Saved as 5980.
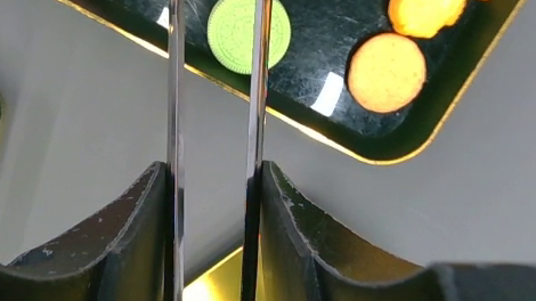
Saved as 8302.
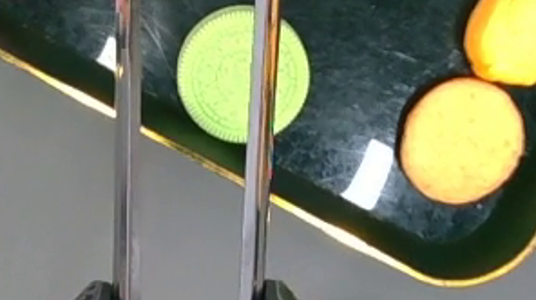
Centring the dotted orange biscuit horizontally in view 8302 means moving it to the left.
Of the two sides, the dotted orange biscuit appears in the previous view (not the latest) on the right.
